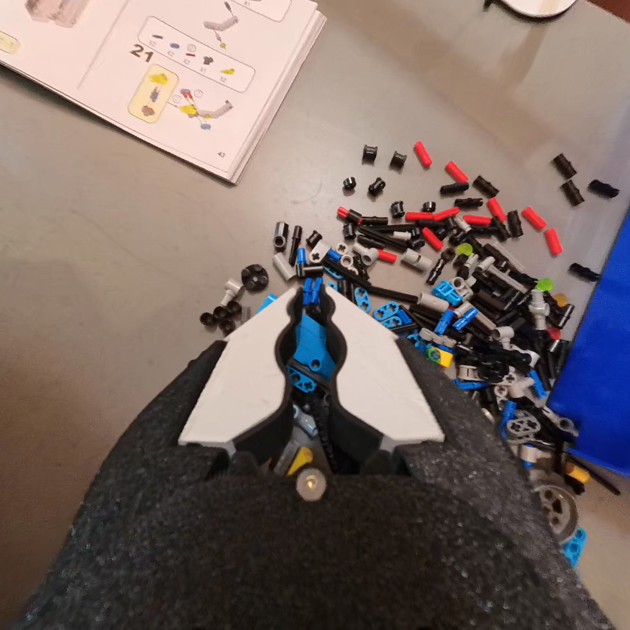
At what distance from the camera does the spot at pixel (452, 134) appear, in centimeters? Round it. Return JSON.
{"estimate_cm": 17}
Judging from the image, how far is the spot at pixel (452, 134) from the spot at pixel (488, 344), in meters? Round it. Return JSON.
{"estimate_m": 0.13}
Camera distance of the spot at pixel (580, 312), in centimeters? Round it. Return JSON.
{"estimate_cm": 16}
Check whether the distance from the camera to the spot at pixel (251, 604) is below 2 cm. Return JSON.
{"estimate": false}
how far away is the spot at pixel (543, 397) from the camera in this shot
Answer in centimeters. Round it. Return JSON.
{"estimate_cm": 16}
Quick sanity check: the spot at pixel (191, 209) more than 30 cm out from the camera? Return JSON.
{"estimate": false}
